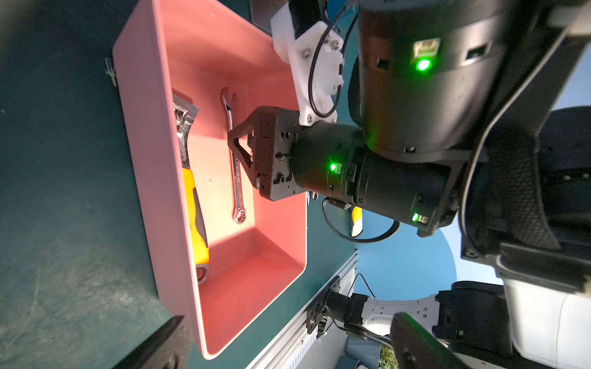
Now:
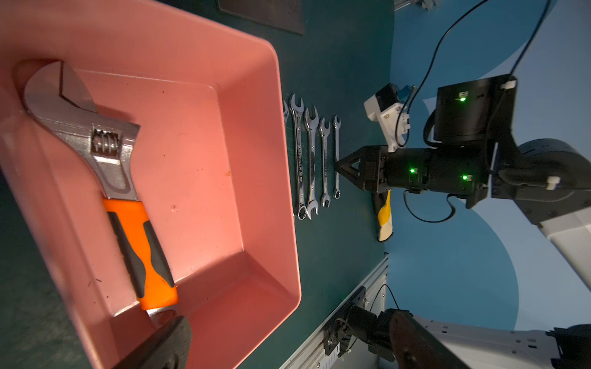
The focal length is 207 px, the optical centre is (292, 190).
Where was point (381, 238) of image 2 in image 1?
[353, 234]
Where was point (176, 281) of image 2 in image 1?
[209, 244]
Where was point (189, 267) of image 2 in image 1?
[215, 234]
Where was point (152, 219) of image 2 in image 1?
[196, 187]
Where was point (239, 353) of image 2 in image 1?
[263, 301]
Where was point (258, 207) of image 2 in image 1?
hidden
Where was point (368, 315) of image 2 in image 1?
[343, 299]
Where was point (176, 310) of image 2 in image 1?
[207, 269]
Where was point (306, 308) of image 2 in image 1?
[297, 287]
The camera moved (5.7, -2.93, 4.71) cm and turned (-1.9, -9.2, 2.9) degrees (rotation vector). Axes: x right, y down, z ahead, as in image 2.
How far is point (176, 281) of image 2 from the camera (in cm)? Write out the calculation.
Match in image 1: (209, 244)
Lens distortion: small
Corrected for the turn = (209, 244) rotated by (1.9, 9.2, -2.9) degrees = (248, 237)
Disparity in x = 248 − 176 = 72 px
Pixels from centre = 248 − 292 = -44 px
Depth = (focal length × move right − pixels from centre × move ahead) ÷ disparity = (207 × 5.7 − (-44) × 4.71) ÷ 72 = (1179.9 − (-207.24)) ÷ 72 = 1387.14 ÷ 72 = 19.3 cm
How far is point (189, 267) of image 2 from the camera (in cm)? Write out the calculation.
Match in image 1: (215, 234)
Lens distortion: small
Corrected for the turn = (215, 234) rotated by (1.9, 9.2, -2.9) degrees = (253, 228)
Disparity in x = 253 − 189 = 64 px
Pixels from centre = 253 − 292 = -39 px
Depth = (focal length × move right − pixels from centre × move ahead) ÷ disparity = (207 × 5.7 − (-39) × 4.71) ÷ 64 = (1179.9 − (-183.69)) ÷ 64 = 1363.59 ÷ 64 = 21.3 cm
